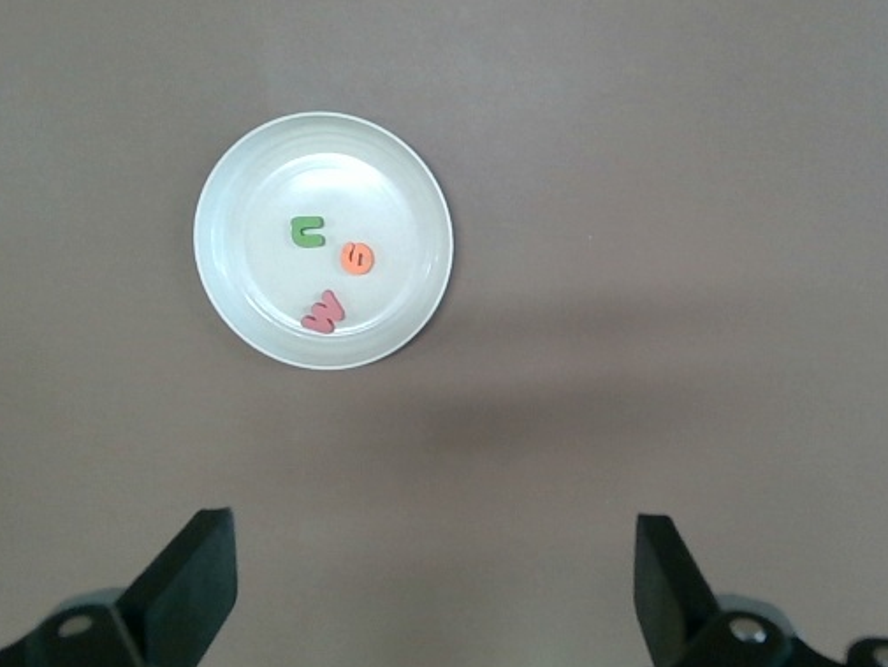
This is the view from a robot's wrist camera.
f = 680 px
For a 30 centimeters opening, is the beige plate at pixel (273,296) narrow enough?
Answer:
Yes.
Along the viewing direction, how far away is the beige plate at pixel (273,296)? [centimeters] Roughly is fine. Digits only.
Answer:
54
